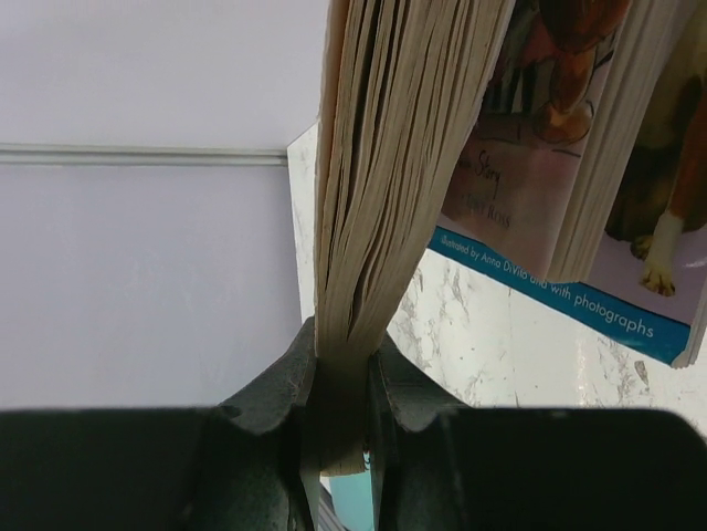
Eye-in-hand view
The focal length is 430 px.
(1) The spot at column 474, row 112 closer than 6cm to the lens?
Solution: no
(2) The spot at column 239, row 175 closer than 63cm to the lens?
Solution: no
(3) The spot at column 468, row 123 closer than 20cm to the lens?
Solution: yes
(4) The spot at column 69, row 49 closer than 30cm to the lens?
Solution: no
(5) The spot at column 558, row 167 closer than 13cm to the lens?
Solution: yes
